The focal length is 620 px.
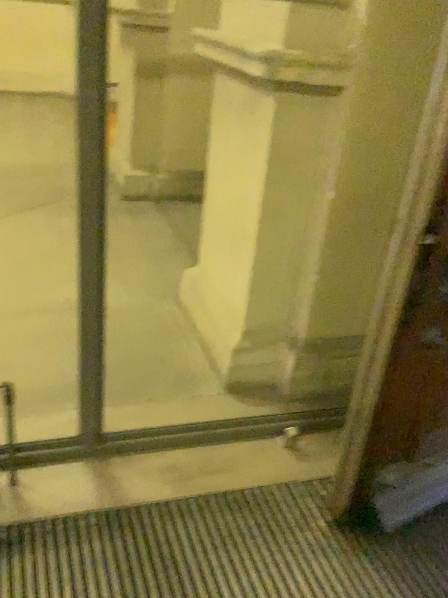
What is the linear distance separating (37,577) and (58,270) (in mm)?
2062

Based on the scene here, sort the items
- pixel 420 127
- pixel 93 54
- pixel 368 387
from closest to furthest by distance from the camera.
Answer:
1. pixel 420 127
2. pixel 93 54
3. pixel 368 387

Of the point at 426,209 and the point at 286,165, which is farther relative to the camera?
the point at 286,165

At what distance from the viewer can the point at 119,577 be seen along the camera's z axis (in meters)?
1.71

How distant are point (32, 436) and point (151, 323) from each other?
3.29ft

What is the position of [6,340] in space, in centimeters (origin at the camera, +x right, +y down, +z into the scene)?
(-99, 19, 278)

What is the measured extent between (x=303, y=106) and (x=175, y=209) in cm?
259

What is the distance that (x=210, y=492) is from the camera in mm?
2045

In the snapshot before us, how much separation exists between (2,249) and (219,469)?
2191 millimetres

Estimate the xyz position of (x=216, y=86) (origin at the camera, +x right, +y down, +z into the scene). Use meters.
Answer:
(-0.04, -0.97, 2.85)

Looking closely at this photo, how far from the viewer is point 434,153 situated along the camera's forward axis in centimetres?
145

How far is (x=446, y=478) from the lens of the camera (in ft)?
6.75

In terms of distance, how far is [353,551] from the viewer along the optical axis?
1.88 meters

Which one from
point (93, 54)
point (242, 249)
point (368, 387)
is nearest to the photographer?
point (93, 54)

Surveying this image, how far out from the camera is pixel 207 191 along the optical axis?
2.95 meters

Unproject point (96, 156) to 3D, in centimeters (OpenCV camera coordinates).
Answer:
(-36, -40, 175)

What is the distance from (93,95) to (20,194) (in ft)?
10.4

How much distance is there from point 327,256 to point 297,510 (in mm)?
970

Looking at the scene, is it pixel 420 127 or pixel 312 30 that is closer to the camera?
pixel 420 127

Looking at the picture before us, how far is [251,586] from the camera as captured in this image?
172 centimetres

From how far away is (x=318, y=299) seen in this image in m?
2.52

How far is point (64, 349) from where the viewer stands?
2.75 m

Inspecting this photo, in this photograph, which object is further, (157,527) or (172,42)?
(172,42)
